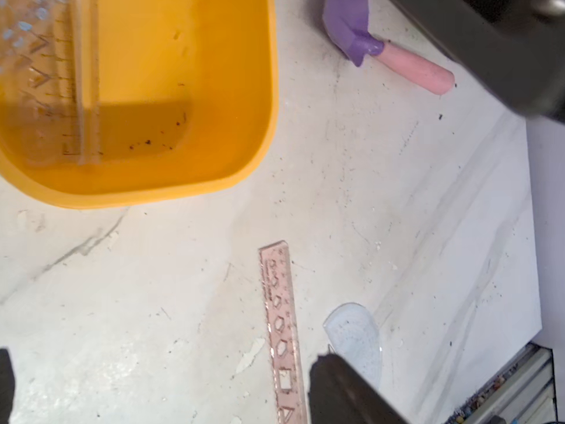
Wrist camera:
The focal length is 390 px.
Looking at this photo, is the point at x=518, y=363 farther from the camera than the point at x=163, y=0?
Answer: yes
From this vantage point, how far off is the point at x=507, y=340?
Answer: 26.9 inches
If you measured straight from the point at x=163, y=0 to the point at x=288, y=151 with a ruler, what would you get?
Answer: 6.0 inches
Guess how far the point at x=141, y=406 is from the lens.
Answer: 9.8 inches
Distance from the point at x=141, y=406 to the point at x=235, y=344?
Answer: 3.1 inches
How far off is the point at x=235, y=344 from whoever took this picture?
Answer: 12.0 inches
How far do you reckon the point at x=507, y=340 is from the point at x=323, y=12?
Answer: 21.0 inches
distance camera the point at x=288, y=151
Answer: 13.3 inches
